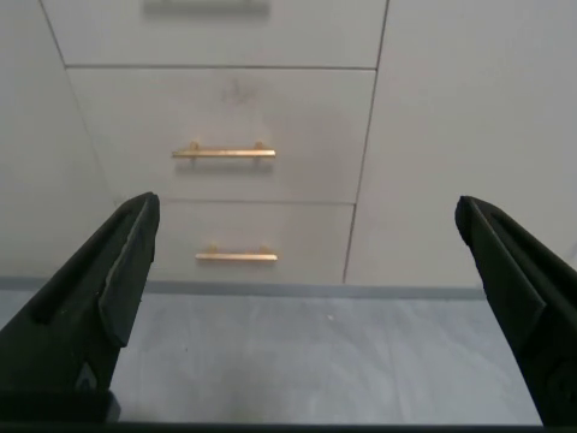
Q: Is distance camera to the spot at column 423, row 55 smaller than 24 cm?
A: no
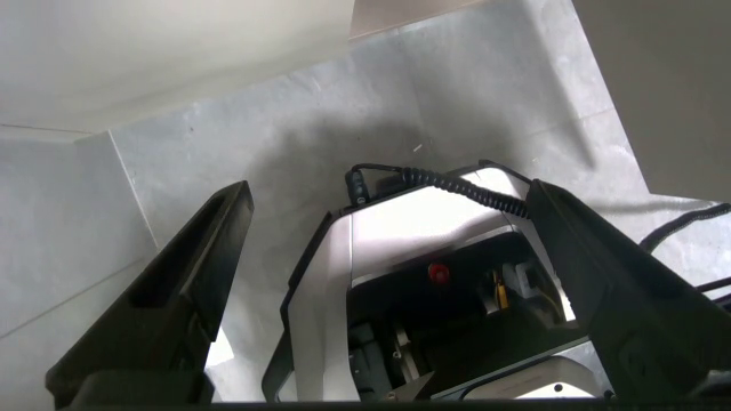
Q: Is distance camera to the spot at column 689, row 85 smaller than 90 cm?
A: yes
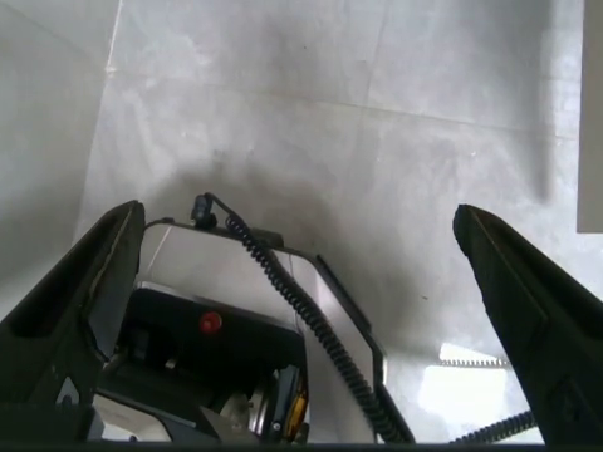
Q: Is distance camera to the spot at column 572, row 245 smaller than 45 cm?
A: no
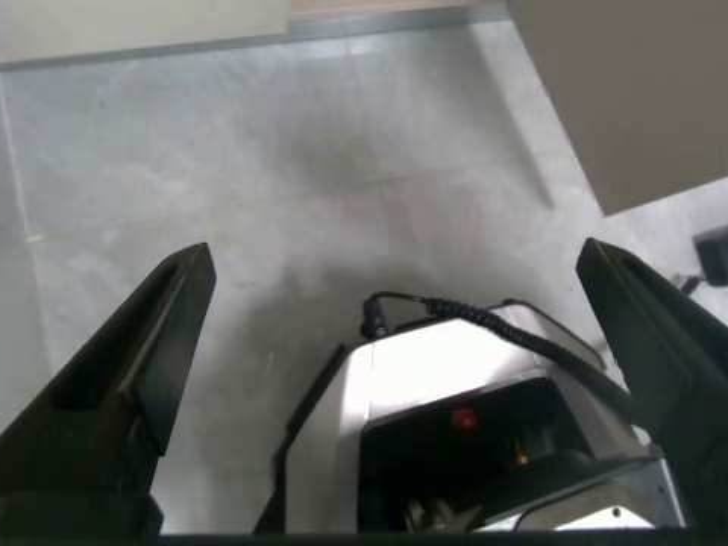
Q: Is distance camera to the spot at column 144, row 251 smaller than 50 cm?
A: no
